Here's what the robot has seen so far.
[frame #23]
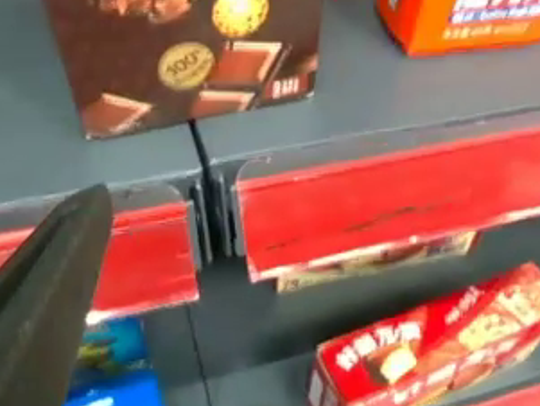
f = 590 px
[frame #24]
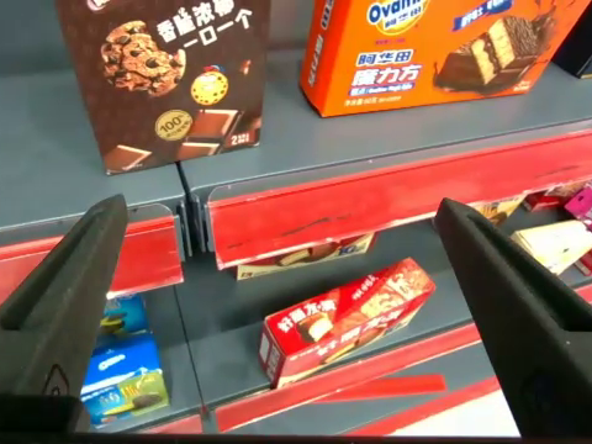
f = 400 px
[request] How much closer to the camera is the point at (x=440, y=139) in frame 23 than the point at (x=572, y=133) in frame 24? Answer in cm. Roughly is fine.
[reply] 6 cm
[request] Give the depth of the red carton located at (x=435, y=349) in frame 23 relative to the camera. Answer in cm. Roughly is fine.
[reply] 39 cm
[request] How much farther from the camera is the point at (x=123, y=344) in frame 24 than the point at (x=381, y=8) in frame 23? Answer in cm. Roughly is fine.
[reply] 10 cm
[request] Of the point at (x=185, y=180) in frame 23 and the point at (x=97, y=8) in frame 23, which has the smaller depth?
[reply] the point at (x=97, y=8) in frame 23
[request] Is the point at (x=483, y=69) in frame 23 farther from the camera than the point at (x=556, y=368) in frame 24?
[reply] yep
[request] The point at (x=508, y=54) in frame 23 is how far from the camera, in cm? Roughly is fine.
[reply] 24 cm
